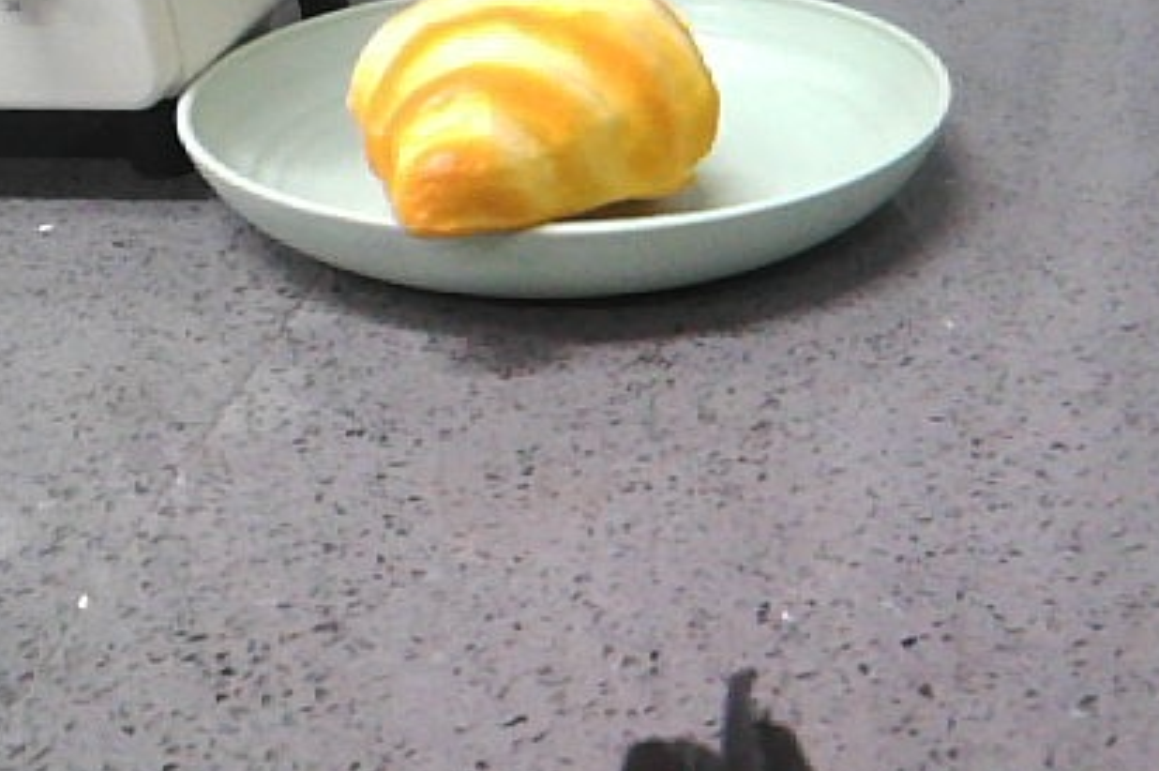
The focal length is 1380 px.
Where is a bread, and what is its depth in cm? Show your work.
Pixel: (538, 94)
Opposite edges: (362, 127), (700, 51)
Apparent span = sqrt((700 - 362)**2 + (127 - 51)**2) = 346 px
Physical span ~ 7.6 cm
Distance from the camera = focal length * physical span / apparent span = 1380 * 7.6 / 346 = 30.3 cm
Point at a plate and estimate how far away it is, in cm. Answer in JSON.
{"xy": [831, 94], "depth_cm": 40.1}
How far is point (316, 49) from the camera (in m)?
0.400
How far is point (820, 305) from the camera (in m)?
0.314
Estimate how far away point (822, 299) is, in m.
0.315
